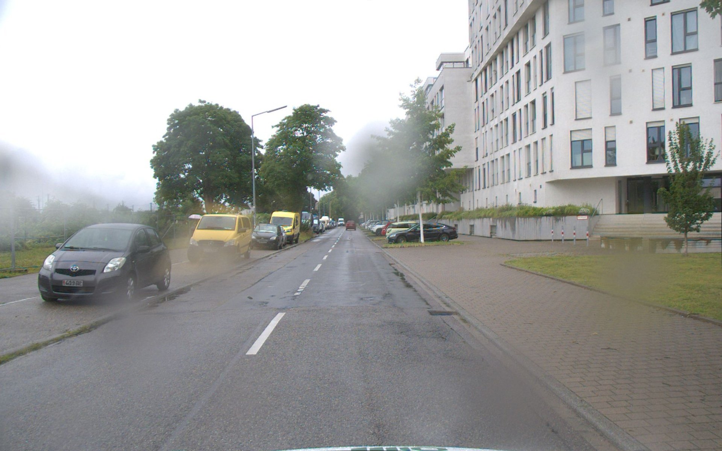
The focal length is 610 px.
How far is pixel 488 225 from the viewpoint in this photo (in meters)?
45.4

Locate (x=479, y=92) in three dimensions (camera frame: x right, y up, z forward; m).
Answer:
(11.37, 12.44, 61.29)

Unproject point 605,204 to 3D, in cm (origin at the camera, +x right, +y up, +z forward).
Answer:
(1534, 107, 3908)

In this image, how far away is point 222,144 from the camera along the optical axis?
73.2 meters

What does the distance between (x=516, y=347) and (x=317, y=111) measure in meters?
58.9

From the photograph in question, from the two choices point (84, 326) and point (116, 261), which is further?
point (116, 261)

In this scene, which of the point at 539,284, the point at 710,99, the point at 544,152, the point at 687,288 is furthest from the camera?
the point at 544,152

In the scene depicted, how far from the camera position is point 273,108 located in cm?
4057

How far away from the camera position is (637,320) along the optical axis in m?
8.28

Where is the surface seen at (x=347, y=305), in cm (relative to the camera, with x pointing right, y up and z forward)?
(-34, -138, 1043)

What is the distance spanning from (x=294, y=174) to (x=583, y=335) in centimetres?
5542

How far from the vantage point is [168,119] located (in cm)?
7449

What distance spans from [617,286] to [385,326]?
553 centimetres

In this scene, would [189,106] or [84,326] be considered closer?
[84,326]

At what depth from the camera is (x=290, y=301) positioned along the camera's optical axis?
11.4 m

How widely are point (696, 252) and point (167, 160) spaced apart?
6413cm

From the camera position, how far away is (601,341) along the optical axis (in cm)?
720

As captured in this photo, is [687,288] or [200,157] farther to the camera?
[200,157]

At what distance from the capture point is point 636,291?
1080 cm

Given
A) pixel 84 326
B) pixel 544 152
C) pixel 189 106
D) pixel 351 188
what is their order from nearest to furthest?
pixel 84 326 < pixel 544 152 < pixel 351 188 < pixel 189 106

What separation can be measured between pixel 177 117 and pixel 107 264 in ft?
214

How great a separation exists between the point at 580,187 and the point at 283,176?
102 ft

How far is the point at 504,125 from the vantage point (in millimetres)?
52338
